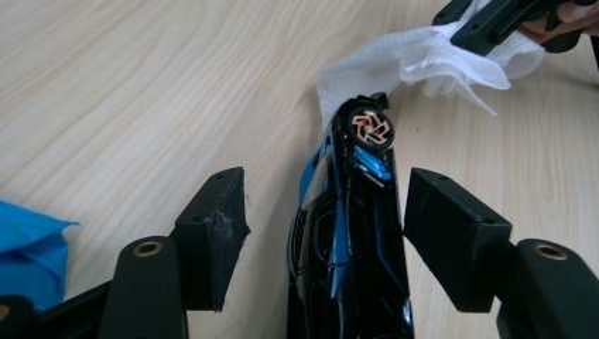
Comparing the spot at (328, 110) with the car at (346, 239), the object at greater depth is the spot at (328, 110).
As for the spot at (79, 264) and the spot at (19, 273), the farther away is the spot at (79, 264).
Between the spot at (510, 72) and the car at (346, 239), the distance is seventeen centimetres.
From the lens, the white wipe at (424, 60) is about fifteen centimetres away.
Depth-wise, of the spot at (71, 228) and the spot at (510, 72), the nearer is the spot at (71, 228).
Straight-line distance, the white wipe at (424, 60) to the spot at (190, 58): fifteen centimetres.
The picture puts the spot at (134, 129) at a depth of eighteen centimetres.
